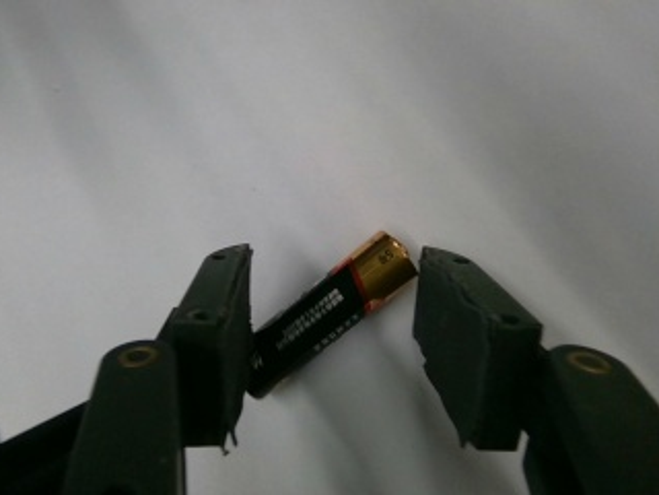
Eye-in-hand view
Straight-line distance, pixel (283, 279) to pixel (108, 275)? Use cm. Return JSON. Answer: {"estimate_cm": 5.4}
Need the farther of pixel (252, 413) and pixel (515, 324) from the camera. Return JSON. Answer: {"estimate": "pixel (252, 413)"}
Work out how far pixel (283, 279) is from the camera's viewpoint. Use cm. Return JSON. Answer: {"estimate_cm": 12.1}
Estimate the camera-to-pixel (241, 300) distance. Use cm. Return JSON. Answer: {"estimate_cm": 8.4}
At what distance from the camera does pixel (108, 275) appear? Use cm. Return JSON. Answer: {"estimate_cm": 12.9}
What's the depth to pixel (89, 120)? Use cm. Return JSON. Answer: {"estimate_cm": 14.4}
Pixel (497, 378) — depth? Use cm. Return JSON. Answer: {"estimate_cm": 6.8}
